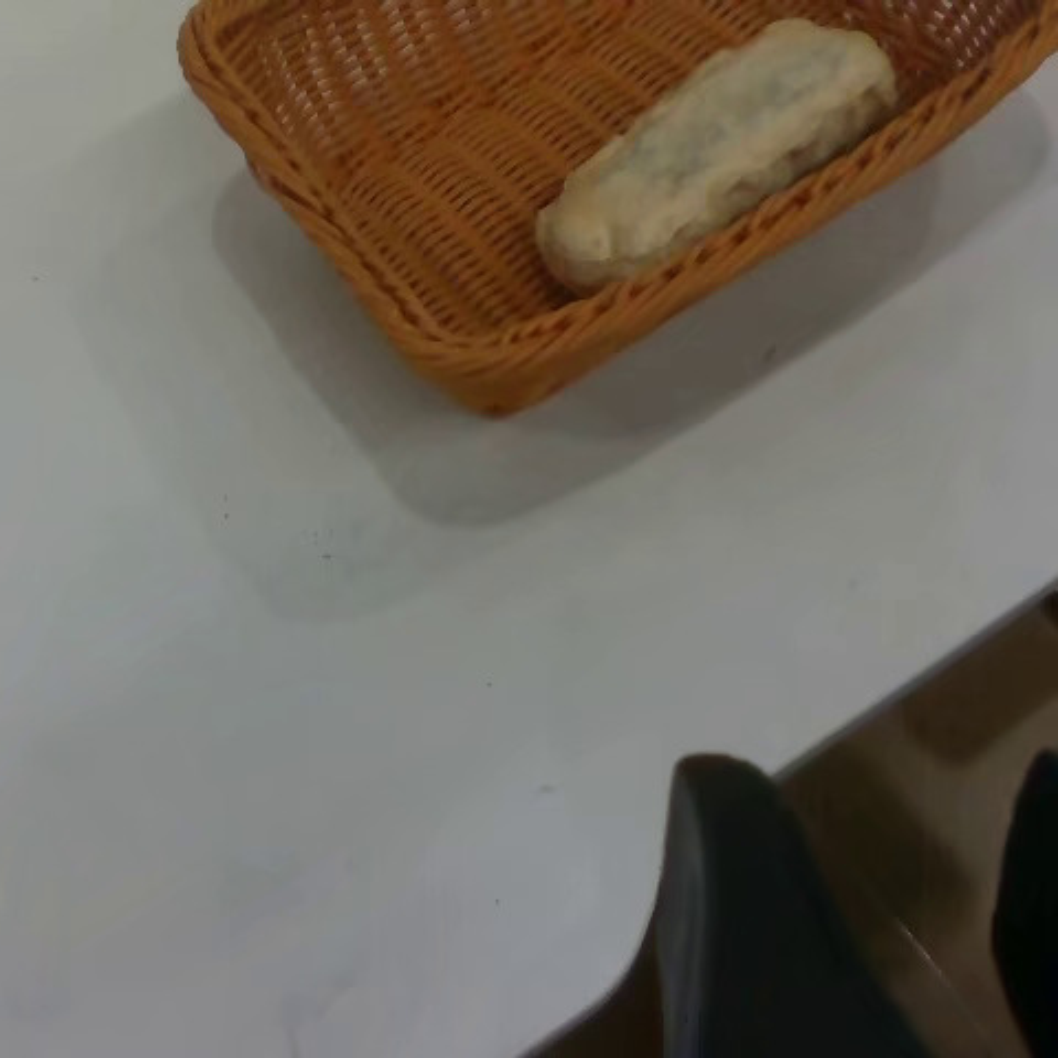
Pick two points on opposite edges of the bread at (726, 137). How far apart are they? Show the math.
Actual span ~ 14.4 cm
Opposite edges: (542, 256), (874, 42)
Span in pixels = sqrt((874 - 542)**2 + (256 - 42)**2) = 395 px
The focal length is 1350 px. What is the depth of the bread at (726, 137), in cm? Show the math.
Depth = focal length * actual span / span in pixels = 1350 * 14.4 / 395 = 49.2 cm
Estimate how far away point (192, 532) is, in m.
0.49
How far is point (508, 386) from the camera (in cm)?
43.8
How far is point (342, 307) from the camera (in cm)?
53.4
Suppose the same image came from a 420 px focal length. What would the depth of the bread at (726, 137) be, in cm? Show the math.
Depth = focal length * actual span / span in pixels = 420 * 14.4 / 395 = 15.3 cm
